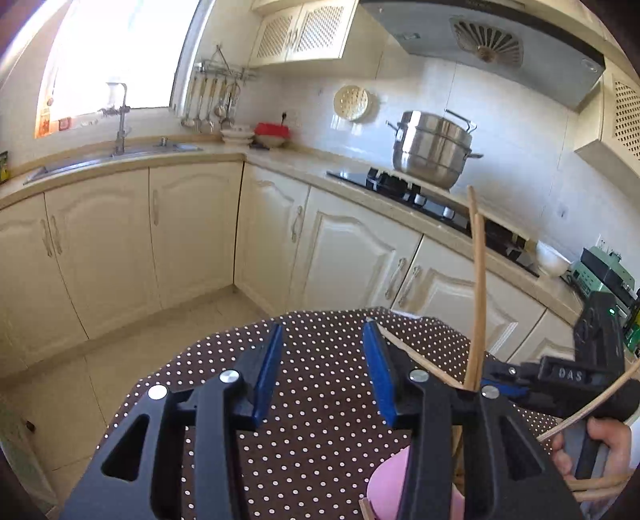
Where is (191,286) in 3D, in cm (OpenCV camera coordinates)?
(-64.9, 9.0, 109.6)

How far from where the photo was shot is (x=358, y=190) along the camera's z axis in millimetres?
716

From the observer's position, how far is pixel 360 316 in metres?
0.35

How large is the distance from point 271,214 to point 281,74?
1.13 meters

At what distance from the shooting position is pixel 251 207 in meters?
1.05

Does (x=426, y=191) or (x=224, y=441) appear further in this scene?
(x=426, y=191)

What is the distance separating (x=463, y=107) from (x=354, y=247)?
90.7cm

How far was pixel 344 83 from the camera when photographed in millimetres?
1174

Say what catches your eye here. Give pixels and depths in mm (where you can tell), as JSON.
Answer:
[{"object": "sink counter", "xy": [120, 156]}, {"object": "polka-dot table", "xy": [320, 400], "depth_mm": 219}, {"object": "pink cup", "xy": [384, 486]}, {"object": "steel pot", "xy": [432, 152], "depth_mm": 724}]

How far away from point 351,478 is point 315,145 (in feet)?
5.29

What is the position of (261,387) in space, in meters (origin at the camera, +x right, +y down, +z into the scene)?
(-0.021, 0.042, 0.077)

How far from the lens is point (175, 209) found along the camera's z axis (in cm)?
85.1

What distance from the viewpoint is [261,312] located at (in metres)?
1.29

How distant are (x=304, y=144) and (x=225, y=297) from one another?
1.09 meters

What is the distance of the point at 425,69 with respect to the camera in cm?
87.5

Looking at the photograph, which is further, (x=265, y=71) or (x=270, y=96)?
(x=270, y=96)

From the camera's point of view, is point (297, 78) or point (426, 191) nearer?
point (426, 191)

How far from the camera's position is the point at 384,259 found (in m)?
0.72
